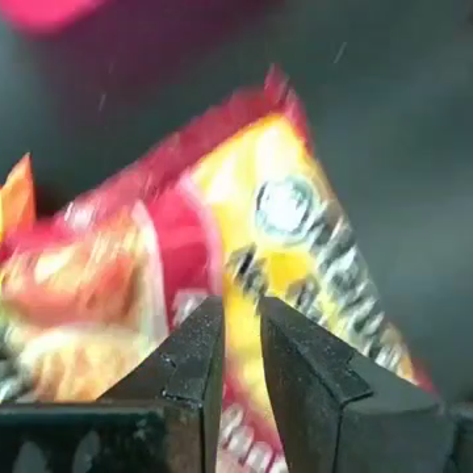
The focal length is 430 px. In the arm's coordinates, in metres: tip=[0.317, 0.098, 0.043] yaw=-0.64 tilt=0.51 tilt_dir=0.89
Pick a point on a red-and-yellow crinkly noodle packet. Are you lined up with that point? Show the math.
Red-and-yellow crinkly noodle packet: pixel (308, 263)
Spot straight below the gripper: (241, 314)
Error right in the image: about 0.018 m
Error up in the image: about 0.014 m
Image right, in the arm's axes = (cos(yaw), sin(yaw)) = (cos(-0.64), sin(-0.64)) = (0.802, -0.597)
Image up, in the arm's axes = (-sin(yaw), cos(yaw)) = (0.597, 0.802)
Move = error right * image right + error up * image up = 0.018 * (0.802, -0.597) + 0.014 * (0.597, 0.802) = (0.023, 0.000) m
New position = tip + move = (0.317, 0.098) + (0.023, 0.000) = (0.340, 0.098) m
Length of the move = sqrt(0.023^2 + 0.000^2) = 0.023 m
Lined up (within 0.02 m)? 0.023 >= 0.02, so no
